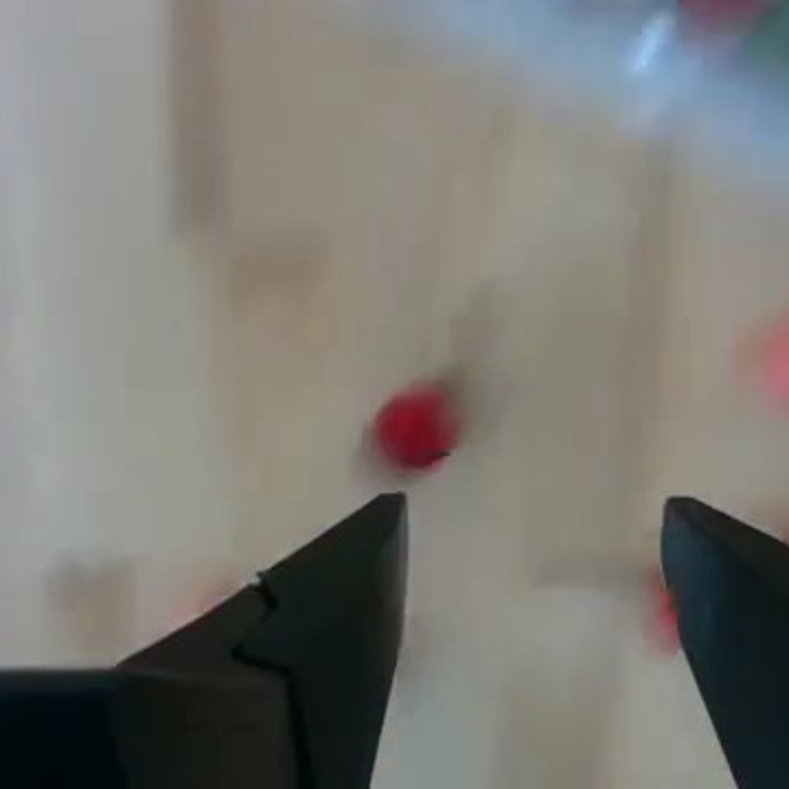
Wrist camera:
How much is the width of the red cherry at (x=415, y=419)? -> 0.9 inches
